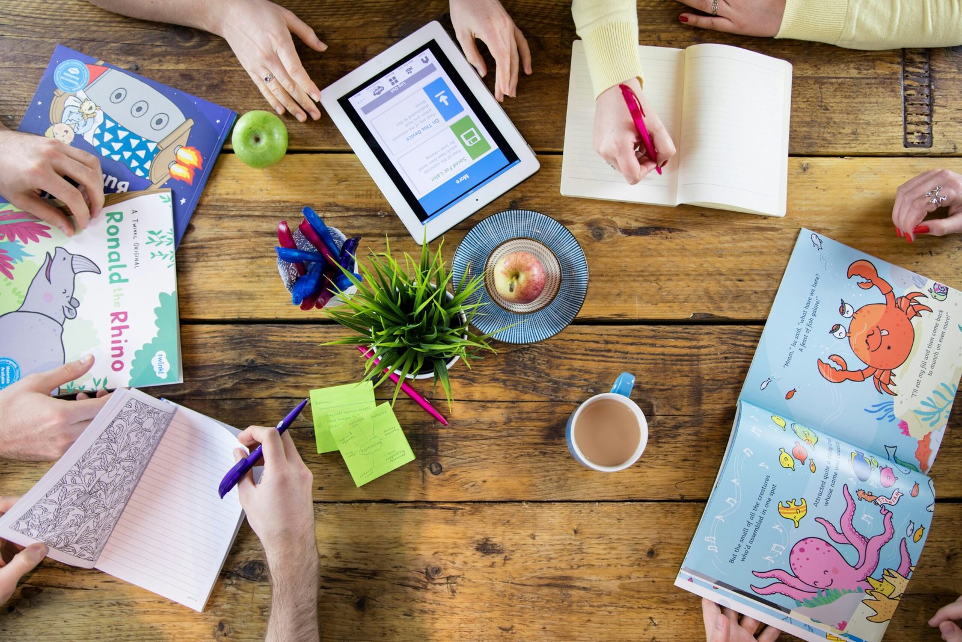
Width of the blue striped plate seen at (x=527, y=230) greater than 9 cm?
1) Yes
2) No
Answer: 1
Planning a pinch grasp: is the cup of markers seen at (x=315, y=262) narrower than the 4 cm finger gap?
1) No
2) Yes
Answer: 1
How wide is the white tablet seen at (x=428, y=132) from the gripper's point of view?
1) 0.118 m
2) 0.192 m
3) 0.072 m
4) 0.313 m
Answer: 2
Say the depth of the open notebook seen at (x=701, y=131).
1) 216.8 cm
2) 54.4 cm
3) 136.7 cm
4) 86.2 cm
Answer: 4
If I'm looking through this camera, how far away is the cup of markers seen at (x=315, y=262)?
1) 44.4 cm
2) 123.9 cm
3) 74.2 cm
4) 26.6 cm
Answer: 3
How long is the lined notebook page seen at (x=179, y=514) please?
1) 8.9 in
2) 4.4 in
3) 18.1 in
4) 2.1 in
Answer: 1
